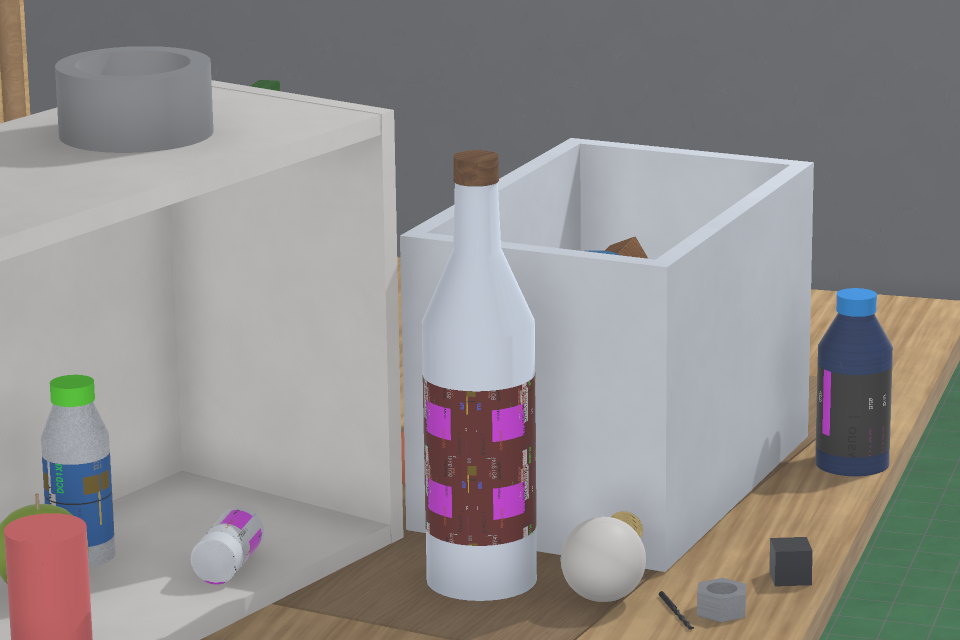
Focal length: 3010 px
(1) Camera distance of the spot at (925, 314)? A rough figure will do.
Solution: 264 cm
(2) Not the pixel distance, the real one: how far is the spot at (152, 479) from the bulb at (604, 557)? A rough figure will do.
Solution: 39 cm
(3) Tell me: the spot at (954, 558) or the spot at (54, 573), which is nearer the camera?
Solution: The spot at (54, 573)
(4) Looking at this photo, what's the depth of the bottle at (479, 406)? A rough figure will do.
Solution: 199 cm
